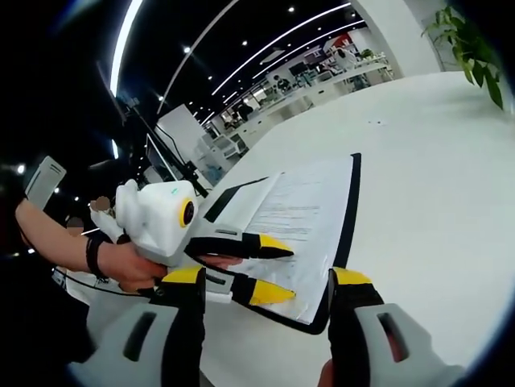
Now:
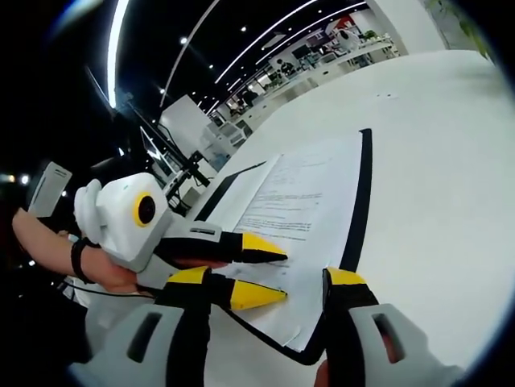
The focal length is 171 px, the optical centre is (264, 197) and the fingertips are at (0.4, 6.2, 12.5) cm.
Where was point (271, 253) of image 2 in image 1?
[282, 250]
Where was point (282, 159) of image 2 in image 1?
[283, 176]
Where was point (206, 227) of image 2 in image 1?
[229, 229]
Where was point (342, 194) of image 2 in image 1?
[335, 207]
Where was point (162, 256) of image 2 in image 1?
[189, 254]
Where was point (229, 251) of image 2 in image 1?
[248, 249]
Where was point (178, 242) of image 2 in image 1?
[206, 241]
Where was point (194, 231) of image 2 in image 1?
[219, 232]
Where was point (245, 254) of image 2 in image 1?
[261, 251]
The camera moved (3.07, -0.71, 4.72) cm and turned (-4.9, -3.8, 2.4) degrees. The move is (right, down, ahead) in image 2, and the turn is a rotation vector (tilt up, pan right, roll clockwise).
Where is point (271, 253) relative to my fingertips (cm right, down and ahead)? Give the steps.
Same point in image 1: (282, 250)
Lens distortion: small
Corrected for the turn = (282, 250) rotated by (4.9, 3.8, -2.4) degrees = (295, 234)
Parallax in x = 295 - 271 = 24 px
Pixels from centre = 295 - 264 = 31 px
Depth = (focal length * move right - pixels from centre * move ahead) / parallax = (171 * 3.07 - 31 * 4.72) / 24 = (524.97 - 146.32) / 24 = 378.65 / 24 = 15.8 cm
Right of the camera: about 0.7 cm
Down from the camera: about 5.4 cm
From the fingertips = (right, down, depth) - fingertips = (0.7, 5.4, 15.8) - (0.4, 6.2, 12.5) = (0.3, -0.8, 3.3) cm
Between the fingers? no
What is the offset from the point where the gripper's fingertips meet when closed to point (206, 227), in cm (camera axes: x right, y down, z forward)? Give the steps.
Same point in image 1: (229, 229)
Lens distortion: small
Corrected for the turn = (229, 229) rotated by (4.9, 3.8, -2.4) degrees = (242, 215)
Parallax in x = 242 - 206 = 36 px
Pixels from centre = 242 - 264 = -22 px
Depth = (focal length * move right - pixels from centre * move ahead) / parallax = (171 * 3.07 - (-22) * 4.72) / 36 = (524.97 - (-103.84)) / 36 = 628.81 / 36 = 17.5 cm
Right of the camera: about -6.2 cm
Down from the camera: about 3.3 cm
From the fingertips = (right, down, depth) - fingertips = (-6.2, 3.3, 17.5) - (0.4, 6.2, 12.5) = (-6.6, -2.9, 5.0) cm
Between the fingers? no
